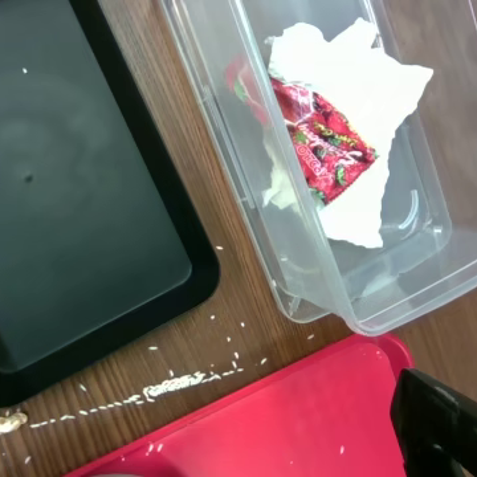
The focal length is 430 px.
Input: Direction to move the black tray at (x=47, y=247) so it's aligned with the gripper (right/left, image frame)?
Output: Right.
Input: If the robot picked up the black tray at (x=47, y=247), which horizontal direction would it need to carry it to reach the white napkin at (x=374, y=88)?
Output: Right.
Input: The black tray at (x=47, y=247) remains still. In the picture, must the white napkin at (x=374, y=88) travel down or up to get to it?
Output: Down.
